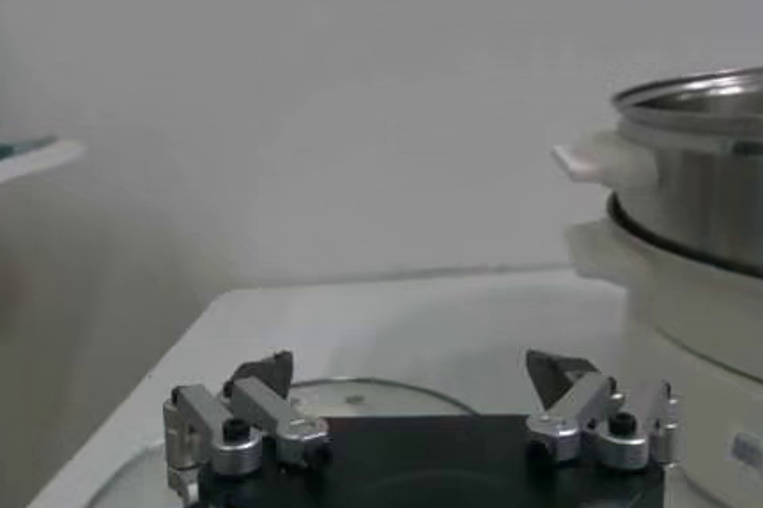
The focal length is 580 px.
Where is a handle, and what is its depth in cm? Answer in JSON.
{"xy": [609, 161], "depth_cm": 32.0}
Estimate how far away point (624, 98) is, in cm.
39.5
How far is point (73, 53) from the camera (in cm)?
69.7
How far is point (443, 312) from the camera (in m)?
0.606
